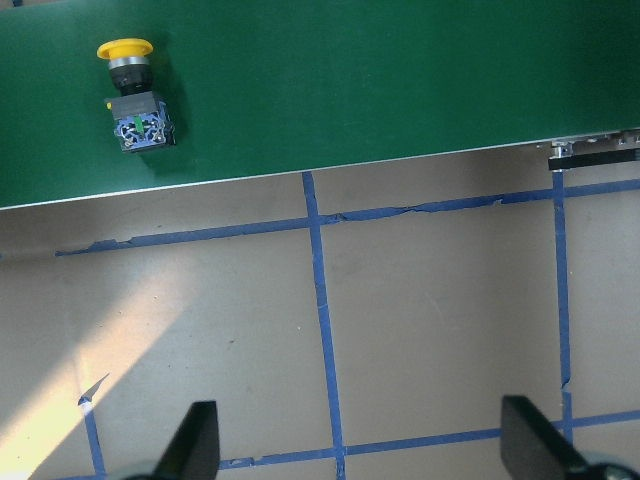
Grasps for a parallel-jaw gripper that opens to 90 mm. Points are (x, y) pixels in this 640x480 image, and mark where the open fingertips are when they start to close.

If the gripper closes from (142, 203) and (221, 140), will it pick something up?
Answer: No

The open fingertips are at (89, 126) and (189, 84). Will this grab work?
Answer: Yes

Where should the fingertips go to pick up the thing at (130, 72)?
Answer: [[100, 109], [175, 90]]

